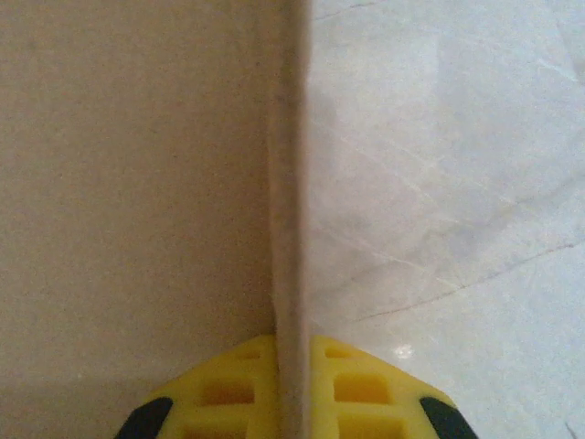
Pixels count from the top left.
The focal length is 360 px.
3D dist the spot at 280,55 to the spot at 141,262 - 6.0 centimetres
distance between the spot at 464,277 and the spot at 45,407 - 12.1 centimetres
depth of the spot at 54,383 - 9.7 centimetres
